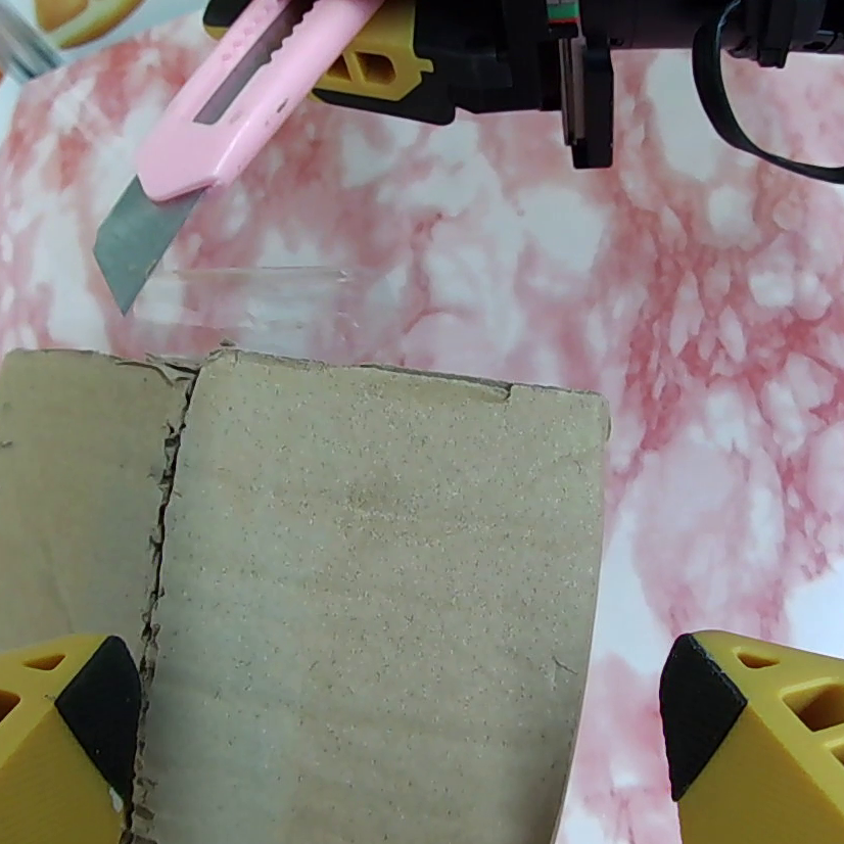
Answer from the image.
1. Compute the distance along the gripper's forward axis from the finger tips to the pink utility knife at 284,42. (in m) Answer in a sentence.
I'd say 0.082 metres.
2. does the gripper need to shift left to line up with the pink utility knife at 284,42
yes
3. Seen from my wrist camera, is the pink utility knife at 284,42 above or below my line, and how far? (in m) Tell me briefly.
A correction of 0.077 metres up.
